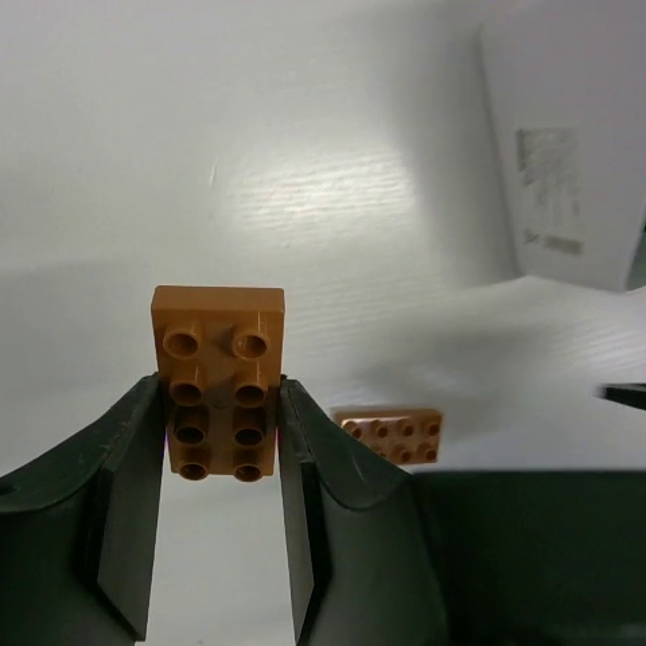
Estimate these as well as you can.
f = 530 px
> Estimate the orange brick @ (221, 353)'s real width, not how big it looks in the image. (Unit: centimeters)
Approx. 3.0 cm.
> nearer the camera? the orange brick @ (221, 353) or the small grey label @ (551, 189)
The orange brick.
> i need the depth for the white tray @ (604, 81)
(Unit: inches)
Approx. 8.5 in.
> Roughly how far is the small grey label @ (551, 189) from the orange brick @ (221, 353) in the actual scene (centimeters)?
Approx. 21.8 cm.
